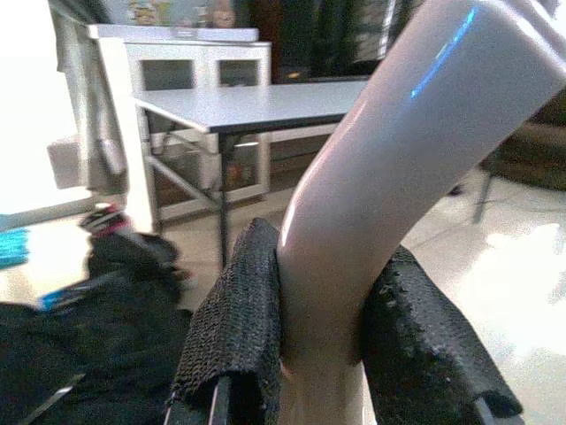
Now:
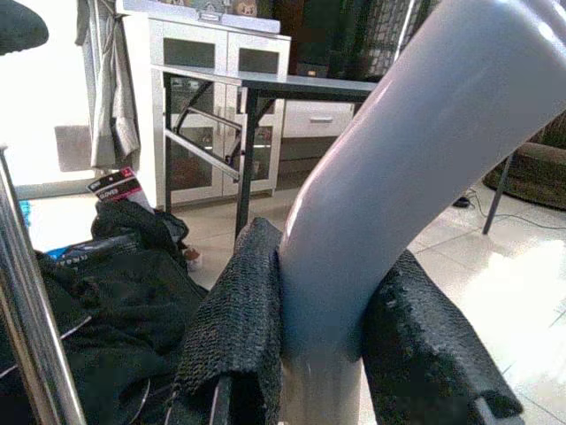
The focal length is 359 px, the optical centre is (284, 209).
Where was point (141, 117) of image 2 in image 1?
[125, 138]
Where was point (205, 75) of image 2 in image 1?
[179, 117]
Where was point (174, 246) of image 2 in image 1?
[165, 272]
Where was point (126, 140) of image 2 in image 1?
[114, 161]
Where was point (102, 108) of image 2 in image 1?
[87, 131]
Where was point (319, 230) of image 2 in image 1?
moved
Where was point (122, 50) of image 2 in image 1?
[101, 71]
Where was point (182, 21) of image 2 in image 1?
[158, 42]
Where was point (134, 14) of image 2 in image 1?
[111, 40]
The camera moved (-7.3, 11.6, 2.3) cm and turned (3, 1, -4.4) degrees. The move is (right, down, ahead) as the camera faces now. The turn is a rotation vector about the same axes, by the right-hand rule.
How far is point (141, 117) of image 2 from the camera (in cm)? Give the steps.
In image 1: (125, 138)
Lens distortion: small
With the camera's turn undone = (125, 138) rotated by (-3, -1, 4.4) degrees = (124, 145)
Shift in y = 145 - 117 = 28 px
Pixels from centre = 145 - 209 = -64 px
Depth = (focal length × move down - pixels from centre × move ahead) / shift = (359 × 11.6 - (-64) × 2.3) / 28 = (4164.4 - (-147.2)) / 28 = 4311.6 / 28 = 154.0 cm
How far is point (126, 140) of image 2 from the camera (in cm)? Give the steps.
In image 1: (114, 161)
Lens distortion: small
With the camera's turn undone = (114, 161) rotated by (-3, -1, 4.4) degrees = (111, 167)
Shift in y = 167 - 140 = 27 px
Pixels from centre = 167 - 209 = -42 px
Depth = (focal length × move down - pixels from centre × move ahead) / shift = (359 × 11.6 - (-42) × 2.3) / 27 = (4164.4 - (-96.6)) / 27 = 4261 / 27 = 157.8 cm
